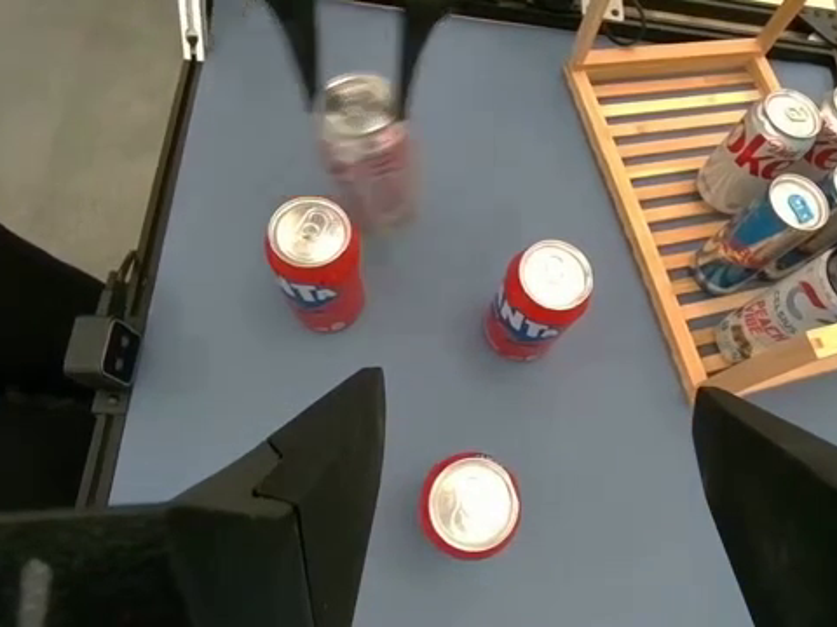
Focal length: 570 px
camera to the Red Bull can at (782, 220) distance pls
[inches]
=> Approximately 17.3 in
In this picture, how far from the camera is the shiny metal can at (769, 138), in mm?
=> Approximately 492 mm
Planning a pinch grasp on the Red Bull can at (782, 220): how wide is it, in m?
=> Approximately 0.046 m
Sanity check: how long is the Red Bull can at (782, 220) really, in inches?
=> Approximately 5.3 in
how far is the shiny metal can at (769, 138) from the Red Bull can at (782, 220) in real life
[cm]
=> Approximately 9.6 cm
